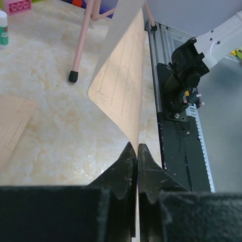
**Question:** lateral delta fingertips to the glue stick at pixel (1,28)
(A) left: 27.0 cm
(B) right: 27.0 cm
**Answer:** A

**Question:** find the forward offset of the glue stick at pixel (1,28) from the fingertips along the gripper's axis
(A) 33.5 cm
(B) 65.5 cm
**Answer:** A

